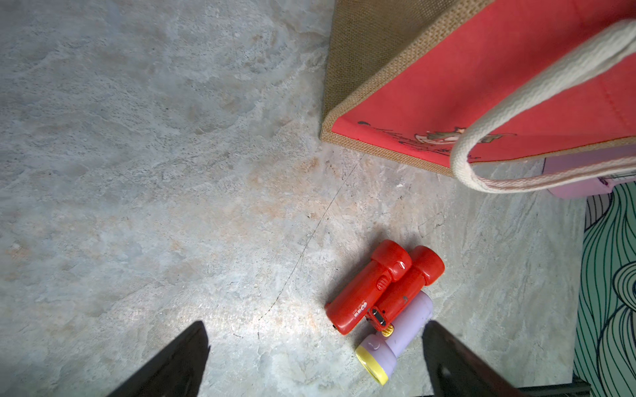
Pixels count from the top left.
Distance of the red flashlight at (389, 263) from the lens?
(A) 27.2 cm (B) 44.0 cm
A
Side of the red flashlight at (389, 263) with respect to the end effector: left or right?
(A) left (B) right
B
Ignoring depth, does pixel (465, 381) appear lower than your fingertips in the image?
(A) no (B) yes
B
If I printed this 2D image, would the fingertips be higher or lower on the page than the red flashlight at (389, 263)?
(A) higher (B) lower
B
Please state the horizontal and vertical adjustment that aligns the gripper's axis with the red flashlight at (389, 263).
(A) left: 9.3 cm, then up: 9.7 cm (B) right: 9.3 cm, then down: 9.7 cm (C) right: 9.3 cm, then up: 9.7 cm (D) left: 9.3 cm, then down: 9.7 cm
B
